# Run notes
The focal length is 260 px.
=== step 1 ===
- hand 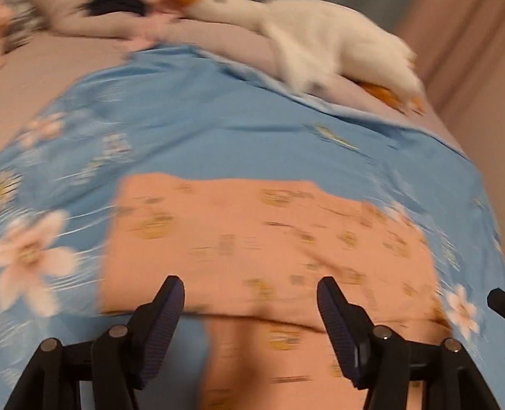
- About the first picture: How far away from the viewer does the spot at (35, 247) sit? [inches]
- roughly 6.5 inches
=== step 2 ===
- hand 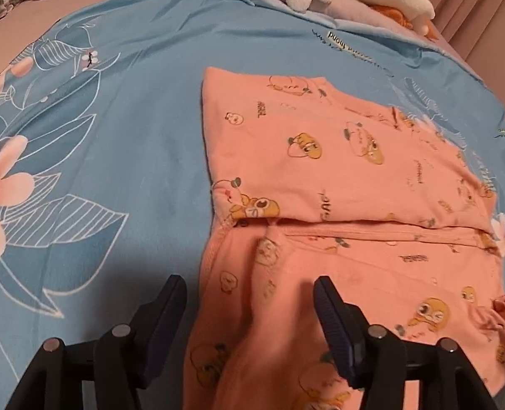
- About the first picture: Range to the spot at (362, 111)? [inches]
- roughly 21.2 inches
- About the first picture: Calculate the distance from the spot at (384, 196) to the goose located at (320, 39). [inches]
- roughly 15.4 inches
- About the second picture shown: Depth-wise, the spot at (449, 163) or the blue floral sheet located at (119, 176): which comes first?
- the blue floral sheet located at (119, 176)
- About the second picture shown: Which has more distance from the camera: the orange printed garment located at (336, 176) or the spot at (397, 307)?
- the orange printed garment located at (336, 176)
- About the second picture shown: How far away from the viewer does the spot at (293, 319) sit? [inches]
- roughly 4.8 inches
